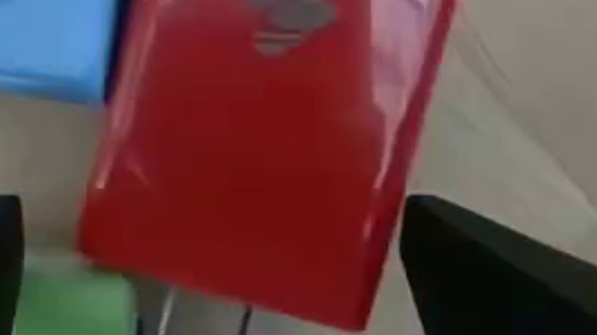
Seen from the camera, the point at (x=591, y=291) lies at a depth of 81 millimetres.
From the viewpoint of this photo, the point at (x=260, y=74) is 95 millimetres away.
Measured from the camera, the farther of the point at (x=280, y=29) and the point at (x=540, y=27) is the point at (x=540, y=27).
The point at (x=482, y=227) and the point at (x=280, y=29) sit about 36 millimetres from each other.
